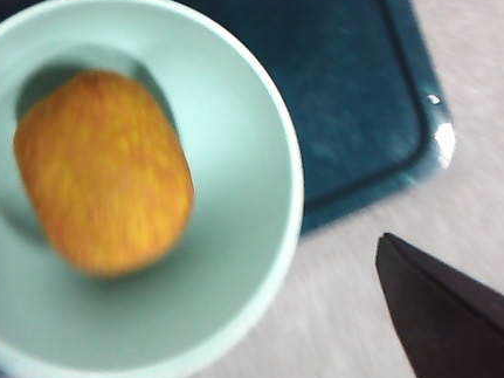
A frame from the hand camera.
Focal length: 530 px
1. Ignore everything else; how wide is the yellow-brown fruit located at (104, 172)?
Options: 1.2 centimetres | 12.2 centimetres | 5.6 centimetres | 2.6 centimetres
5.6 centimetres
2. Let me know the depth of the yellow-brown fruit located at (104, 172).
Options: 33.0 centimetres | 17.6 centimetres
17.6 centimetres
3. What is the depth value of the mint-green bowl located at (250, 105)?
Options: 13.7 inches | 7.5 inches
7.5 inches
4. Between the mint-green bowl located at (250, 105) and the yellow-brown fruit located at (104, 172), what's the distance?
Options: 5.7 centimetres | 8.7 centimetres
5.7 centimetres
